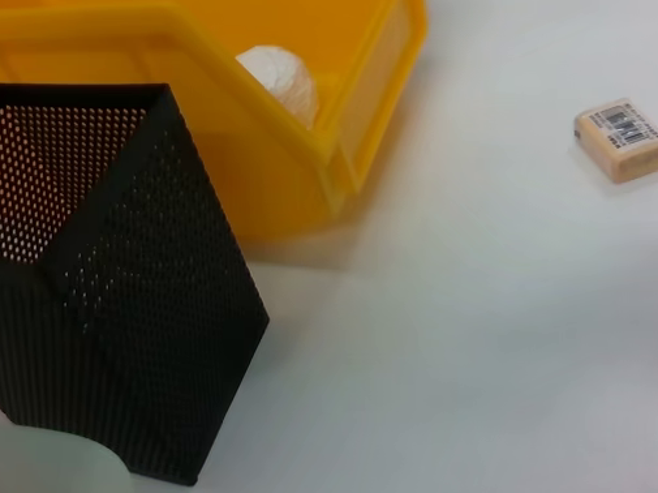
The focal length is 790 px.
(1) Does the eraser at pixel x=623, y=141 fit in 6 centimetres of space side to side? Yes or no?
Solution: yes
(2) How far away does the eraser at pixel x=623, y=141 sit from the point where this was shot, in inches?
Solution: 11.6
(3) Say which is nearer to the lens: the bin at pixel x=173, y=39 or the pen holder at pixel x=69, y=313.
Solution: pen holder
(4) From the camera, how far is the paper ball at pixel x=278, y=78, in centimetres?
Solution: 33.6
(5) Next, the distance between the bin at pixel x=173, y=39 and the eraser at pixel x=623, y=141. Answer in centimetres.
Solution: 17.0
